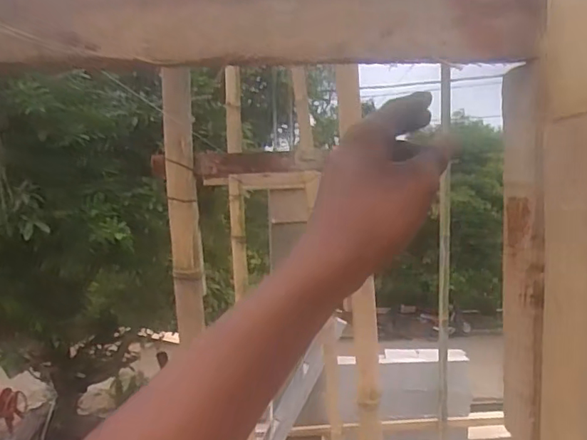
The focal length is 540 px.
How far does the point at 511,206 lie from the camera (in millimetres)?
333

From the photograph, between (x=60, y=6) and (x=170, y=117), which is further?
(x=170, y=117)

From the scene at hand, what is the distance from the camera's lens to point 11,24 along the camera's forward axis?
0.288 meters

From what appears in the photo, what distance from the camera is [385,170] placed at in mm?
317

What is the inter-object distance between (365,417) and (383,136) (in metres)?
1.414

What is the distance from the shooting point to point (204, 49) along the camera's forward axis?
292 mm

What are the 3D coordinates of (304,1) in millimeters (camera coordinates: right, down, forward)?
(7, -117, 299)

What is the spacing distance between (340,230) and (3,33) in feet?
0.656

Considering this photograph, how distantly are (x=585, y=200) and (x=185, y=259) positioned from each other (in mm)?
1318

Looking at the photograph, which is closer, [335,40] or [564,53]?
[564,53]

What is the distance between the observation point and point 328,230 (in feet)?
0.975

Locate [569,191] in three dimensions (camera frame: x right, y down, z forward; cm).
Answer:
(13.9, -1.4, 26.5)

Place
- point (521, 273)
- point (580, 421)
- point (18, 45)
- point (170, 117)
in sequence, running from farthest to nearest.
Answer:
point (170, 117)
point (521, 273)
point (18, 45)
point (580, 421)

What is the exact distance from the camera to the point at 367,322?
1552 millimetres

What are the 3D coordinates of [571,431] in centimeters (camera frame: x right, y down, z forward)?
(14.5, 10.9, 26.6)

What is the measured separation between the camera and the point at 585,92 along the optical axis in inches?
10.16

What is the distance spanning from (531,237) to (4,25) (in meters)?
0.308

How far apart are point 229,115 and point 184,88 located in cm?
134.3

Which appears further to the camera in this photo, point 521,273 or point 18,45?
point 521,273

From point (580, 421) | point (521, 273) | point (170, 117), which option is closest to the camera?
point (580, 421)

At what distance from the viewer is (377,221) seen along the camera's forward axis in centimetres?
30.2

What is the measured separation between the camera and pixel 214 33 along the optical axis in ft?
0.970

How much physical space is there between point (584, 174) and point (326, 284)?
139mm
